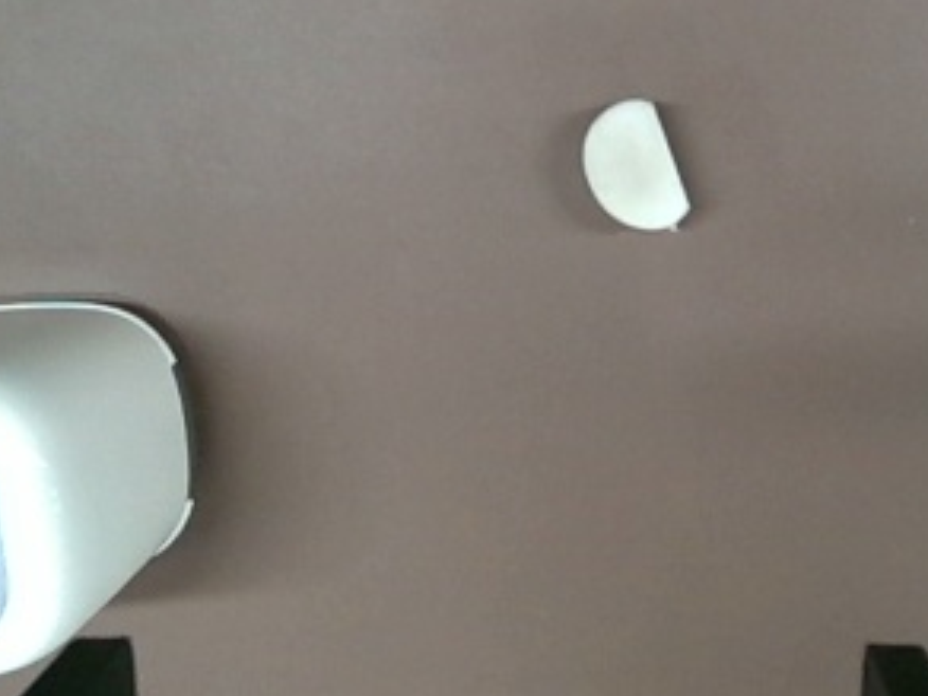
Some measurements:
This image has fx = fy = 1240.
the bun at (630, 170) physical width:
45 mm.
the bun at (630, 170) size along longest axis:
63 mm.
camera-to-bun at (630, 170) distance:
584 mm.
